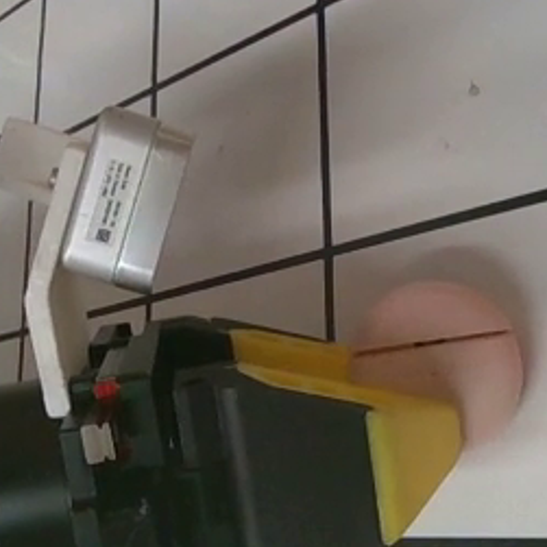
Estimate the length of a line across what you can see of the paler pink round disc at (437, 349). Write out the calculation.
Real size ≈ 5.2 cm
Opposite edges: (371, 310), (519, 397)
Size in pixels = √((519 - 371)² + (397 - 310)²) = 172 px
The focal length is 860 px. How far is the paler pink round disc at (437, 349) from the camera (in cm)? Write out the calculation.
Distance from the camera = focal length × real size / size in pixels = 860 × 5.2 / 172 = 26.0 cm
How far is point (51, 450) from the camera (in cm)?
21.2
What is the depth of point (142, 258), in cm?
20.5
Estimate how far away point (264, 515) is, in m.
0.202
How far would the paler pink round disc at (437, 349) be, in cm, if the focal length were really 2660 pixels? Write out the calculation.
Distance from the camera = focal length × real size / size in pixels = 2660 × 5.2 / 172 = 80.4 cm
